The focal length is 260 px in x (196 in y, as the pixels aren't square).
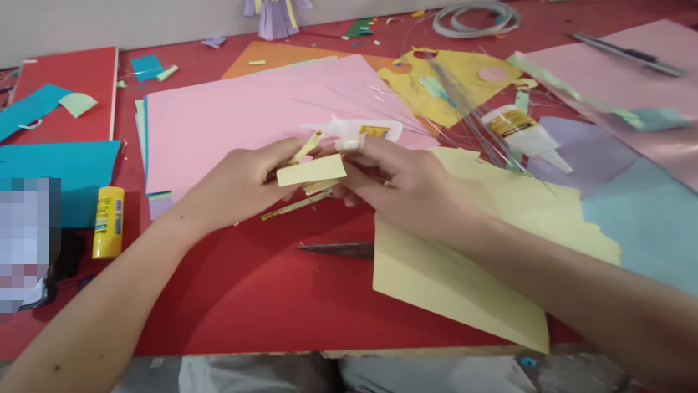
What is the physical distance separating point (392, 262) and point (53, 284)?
287 mm

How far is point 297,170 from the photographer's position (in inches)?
7.37

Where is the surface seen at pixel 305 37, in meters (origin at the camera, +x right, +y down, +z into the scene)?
(-0.063, -0.317, 0.386)

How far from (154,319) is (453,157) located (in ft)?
1.15

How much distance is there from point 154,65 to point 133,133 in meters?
0.17

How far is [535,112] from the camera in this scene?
1.215 ft

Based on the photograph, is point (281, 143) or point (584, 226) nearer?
point (281, 143)

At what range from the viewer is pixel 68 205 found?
8.39 inches

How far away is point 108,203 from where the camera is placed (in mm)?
208

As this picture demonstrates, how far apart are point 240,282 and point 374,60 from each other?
0.40 m

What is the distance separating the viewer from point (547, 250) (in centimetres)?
22.7

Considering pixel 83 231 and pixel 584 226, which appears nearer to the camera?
pixel 83 231

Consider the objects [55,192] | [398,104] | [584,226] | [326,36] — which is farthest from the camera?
[326,36]

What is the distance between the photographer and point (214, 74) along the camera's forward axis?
0.33m

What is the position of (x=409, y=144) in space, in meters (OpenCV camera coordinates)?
(0.060, -0.076, 0.322)

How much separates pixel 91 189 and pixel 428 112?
41.1 cm

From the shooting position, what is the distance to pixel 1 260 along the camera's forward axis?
0.556ft

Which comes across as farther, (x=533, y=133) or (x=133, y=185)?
(x=533, y=133)

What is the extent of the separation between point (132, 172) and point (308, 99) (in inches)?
9.81

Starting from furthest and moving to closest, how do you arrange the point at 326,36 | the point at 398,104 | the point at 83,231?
the point at 326,36 > the point at 398,104 > the point at 83,231

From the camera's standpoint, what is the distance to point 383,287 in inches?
8.60

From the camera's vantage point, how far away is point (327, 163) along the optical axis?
188 millimetres

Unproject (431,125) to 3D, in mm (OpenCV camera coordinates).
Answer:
(86, -107, 340)
